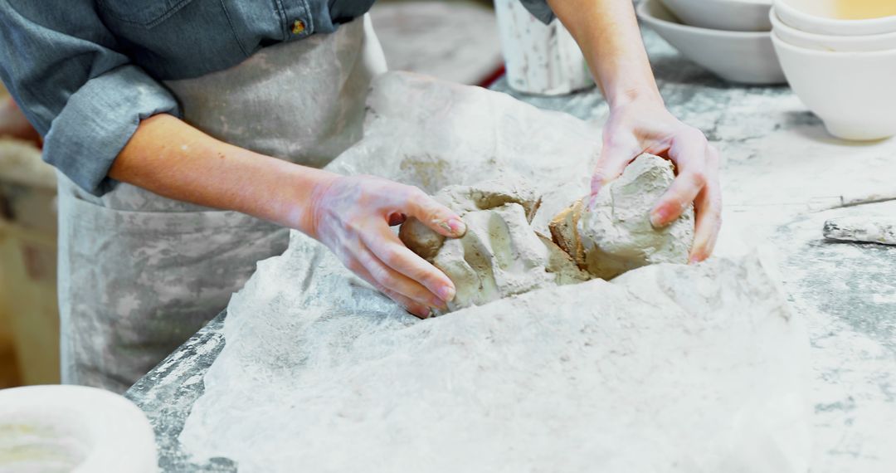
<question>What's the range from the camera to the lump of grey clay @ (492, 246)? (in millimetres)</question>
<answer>1121 millimetres</answer>
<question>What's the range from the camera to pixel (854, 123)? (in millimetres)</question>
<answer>1386 millimetres</answer>
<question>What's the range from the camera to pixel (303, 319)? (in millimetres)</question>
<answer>1161 millimetres</answer>
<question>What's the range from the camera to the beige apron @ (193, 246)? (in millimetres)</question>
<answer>1331 millimetres</answer>
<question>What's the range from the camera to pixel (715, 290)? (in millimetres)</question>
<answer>1061 millimetres</answer>
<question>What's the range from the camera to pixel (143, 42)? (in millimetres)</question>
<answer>1233 millimetres</answer>
